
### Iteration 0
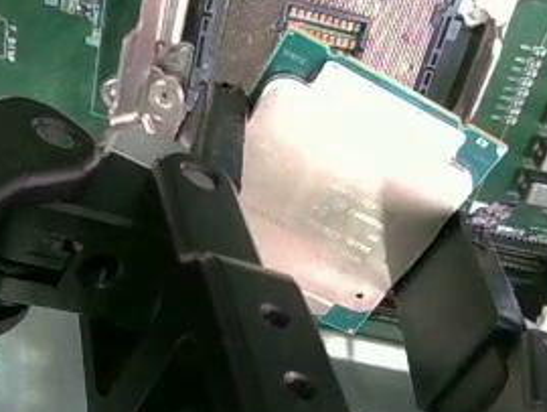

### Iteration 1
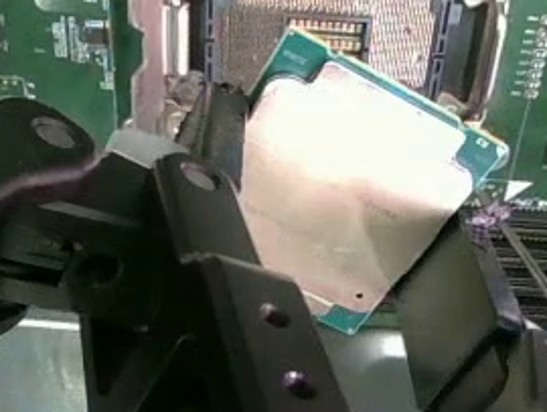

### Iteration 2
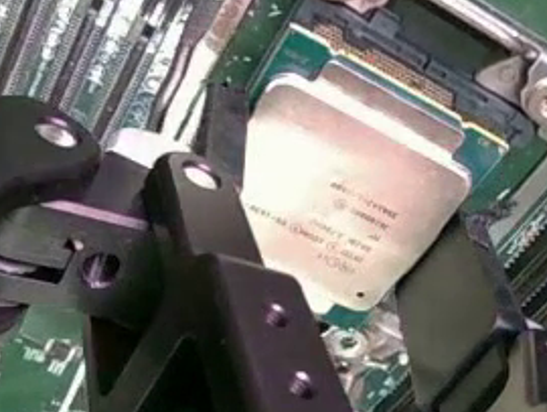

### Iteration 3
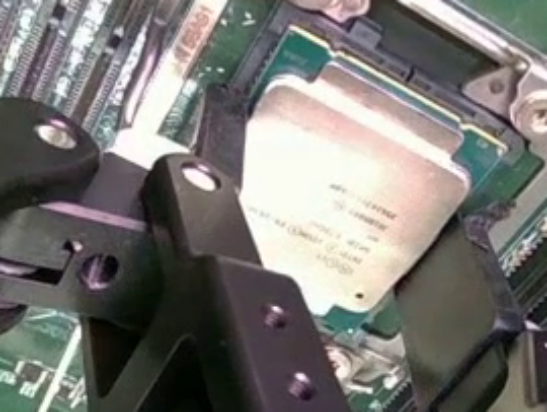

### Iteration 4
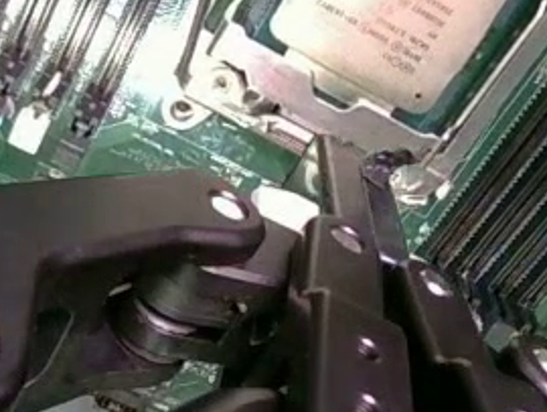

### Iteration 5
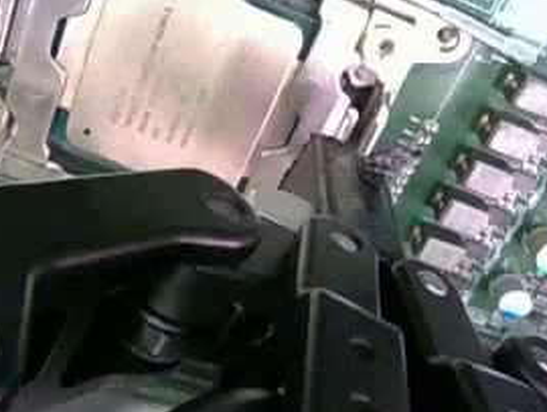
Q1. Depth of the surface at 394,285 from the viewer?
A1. 12.1 cm

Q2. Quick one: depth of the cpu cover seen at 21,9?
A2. 15.6 cm

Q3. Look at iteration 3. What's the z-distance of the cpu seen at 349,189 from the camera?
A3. 14.7 cm

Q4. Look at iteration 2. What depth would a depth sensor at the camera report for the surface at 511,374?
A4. 11.7 cm

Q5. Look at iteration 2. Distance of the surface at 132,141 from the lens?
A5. 12.6 cm

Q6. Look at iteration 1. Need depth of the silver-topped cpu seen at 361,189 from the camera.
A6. 14.7 cm

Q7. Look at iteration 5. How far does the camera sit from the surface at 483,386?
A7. 9.5 cm

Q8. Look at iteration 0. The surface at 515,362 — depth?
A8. 11.8 cm

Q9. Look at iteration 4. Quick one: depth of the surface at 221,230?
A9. 10.7 cm

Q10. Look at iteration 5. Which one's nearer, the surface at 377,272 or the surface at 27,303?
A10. The surface at 27,303

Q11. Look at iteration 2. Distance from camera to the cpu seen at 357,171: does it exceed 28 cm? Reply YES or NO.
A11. NO

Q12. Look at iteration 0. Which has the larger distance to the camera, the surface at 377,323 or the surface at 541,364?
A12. The surface at 377,323

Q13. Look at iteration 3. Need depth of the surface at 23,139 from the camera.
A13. 10.0 cm

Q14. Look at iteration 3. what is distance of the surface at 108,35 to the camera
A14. 14.0 cm

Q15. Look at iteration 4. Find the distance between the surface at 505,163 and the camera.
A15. 19.8 cm

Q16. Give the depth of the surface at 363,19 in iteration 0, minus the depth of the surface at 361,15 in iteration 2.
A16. 4.9 cm

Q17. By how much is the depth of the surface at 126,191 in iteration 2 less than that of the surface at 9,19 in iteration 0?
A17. 9.1 cm

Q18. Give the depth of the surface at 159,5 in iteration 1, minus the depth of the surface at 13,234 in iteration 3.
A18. 9.0 cm

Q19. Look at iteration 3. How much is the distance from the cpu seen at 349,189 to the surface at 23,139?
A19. 6.5 cm

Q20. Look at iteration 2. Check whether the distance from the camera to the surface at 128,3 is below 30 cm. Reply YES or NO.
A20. YES

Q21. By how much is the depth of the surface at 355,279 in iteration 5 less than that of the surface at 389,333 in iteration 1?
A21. 14.1 cm

